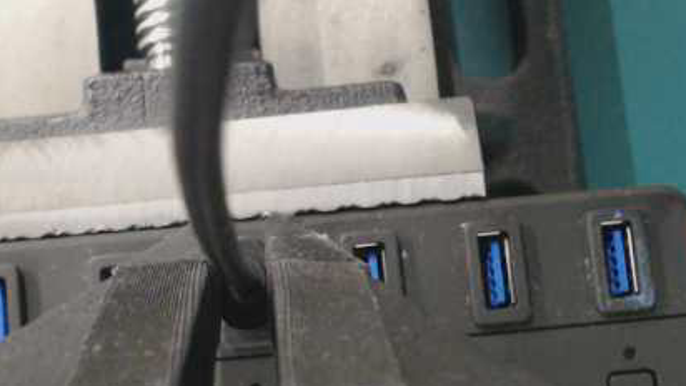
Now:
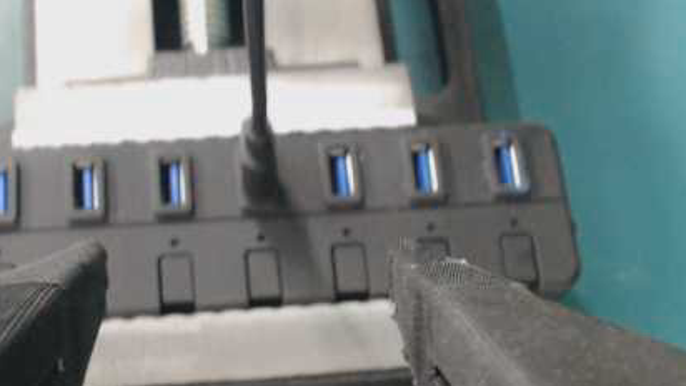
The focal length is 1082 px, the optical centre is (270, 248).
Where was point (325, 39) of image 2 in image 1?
[349, 16]
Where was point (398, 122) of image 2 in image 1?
[460, 191]
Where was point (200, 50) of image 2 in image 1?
[162, 66]
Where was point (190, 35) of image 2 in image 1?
[149, 37]
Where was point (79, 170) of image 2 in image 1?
out of view
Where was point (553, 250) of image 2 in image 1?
out of view
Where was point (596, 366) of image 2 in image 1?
on the gripper
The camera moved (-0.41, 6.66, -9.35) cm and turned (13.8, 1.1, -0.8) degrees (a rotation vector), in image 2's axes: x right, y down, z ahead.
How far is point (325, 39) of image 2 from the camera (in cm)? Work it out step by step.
In image 1: (349, 16)
Lens distortion: small
Corrected for the turn = (349, 16) rotated by (-13.8, -1.1, 0.8) degrees = (328, 281)
Parallax in y = 281 - 39 = 242 px
Pixels from centre = 281 - 248 = 33 px
Depth = (focal length * move down - pixels from centre * move ahead) / parallax = (1082 * 6.66 - 33 * (-9.35)) / 242 = (7206.12 - (-308.55)) / 242 = 7514.67 / 242 = 31.1 cm
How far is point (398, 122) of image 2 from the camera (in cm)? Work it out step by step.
In image 1: (460, 191)
Lens distortion: small
Corrected for the turn = (460, 191) rotated by (-13.8, -1.1, 0.8) degrees = (441, 456)
Parallax in y = 456 - 122 = 334 px
Pixels from centre = 456 - 248 = 208 px
Depth = (focal length * move down - pixels from centre * move ahead) / parallax = (1082 * 6.66 - 208 * (-9.35)) / 334 = (7206.12 - (-1944.8)) / 334 = 9150.92 / 334 = 27.4 cm
